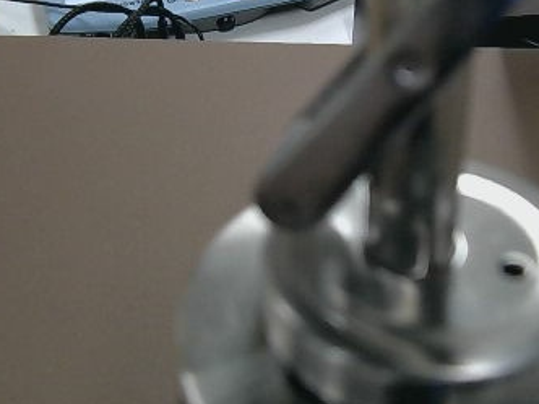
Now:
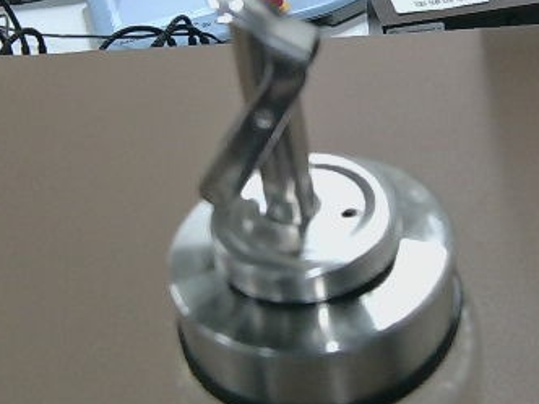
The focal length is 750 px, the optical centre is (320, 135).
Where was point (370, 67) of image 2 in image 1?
hidden
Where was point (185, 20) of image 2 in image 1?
[157, 0]
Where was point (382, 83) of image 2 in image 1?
hidden
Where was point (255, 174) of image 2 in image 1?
moved
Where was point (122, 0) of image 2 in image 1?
out of view
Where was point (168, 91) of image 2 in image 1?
[147, 99]
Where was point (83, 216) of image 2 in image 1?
[55, 265]
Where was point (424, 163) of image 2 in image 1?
hidden
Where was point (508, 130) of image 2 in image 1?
out of view
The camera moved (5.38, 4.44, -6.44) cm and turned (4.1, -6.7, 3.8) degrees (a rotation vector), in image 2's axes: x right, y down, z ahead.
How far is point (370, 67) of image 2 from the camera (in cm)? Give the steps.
In image 1: hidden, so can't triangulate
Depth by eye ≈ 50.2 cm
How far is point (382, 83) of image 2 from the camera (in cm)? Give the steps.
In image 1: hidden, so can't triangulate
Depth by eye ≈ 48.4 cm
